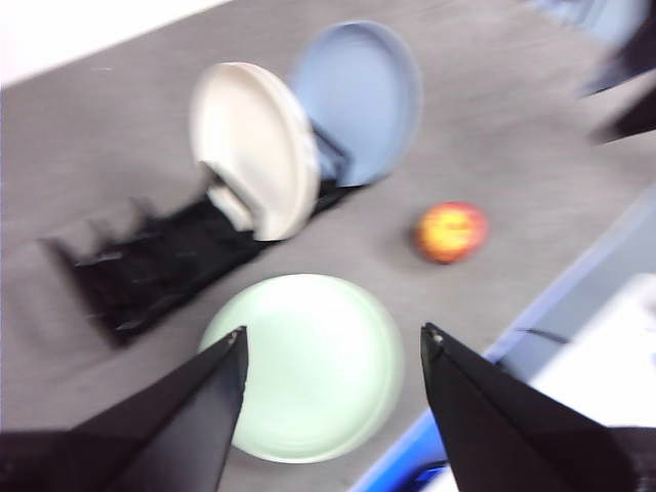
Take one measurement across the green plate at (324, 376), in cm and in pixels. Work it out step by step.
Real size ≈ 19.9 cm
Edges: (277, 278), (339, 455)
Size in the image = √((339 − 277)² + (455 − 278)²) = 188 px
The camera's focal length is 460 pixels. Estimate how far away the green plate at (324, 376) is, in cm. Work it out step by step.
Distance = focal length × real size ÷ size in the image = 460 × 19.9 ÷ 188 = 48.7 cm
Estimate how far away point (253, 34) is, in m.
0.835
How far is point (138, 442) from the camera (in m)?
0.074
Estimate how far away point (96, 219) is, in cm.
59.9
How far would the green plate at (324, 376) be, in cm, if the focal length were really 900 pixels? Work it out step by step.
Distance = focal length × real size ÷ size in the image = 900 × 19.9 ÷ 188 = 95.3 cm
